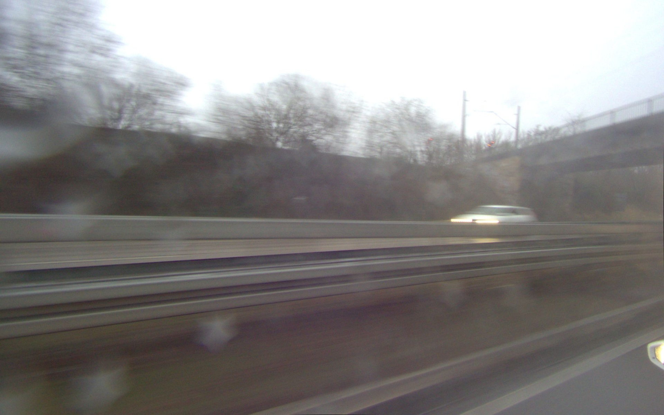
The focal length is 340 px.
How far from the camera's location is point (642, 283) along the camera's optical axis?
6562 millimetres

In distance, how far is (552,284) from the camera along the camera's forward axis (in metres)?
6.18

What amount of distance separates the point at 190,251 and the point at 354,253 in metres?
2.09

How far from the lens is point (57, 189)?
1642 centimetres

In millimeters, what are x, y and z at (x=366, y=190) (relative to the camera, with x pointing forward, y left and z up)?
(28247, -2605, 1579)

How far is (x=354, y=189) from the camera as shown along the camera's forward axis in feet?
91.2

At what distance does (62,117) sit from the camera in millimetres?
17930

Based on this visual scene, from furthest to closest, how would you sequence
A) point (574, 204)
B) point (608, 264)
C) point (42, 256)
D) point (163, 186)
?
point (574, 204) > point (163, 186) > point (608, 264) > point (42, 256)

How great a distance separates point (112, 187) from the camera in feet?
55.8

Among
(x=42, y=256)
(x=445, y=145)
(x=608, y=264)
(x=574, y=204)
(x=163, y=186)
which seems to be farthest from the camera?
(x=574, y=204)

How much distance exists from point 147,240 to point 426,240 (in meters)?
3.79

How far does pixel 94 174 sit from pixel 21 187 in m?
3.17

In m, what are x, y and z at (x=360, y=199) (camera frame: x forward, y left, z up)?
(26.13, -2.02, 0.76)

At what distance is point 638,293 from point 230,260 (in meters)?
6.85

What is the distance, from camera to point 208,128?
20.3 meters

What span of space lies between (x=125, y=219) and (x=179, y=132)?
7.28m

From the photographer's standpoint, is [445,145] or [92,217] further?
[445,145]

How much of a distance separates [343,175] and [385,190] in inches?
224

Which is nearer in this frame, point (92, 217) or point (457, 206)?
point (92, 217)

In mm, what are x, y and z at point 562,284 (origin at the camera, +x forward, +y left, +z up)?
(6256, -4196, -1310)

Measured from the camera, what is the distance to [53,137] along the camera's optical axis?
1682cm

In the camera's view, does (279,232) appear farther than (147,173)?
No

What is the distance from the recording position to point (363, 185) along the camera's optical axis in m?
27.4
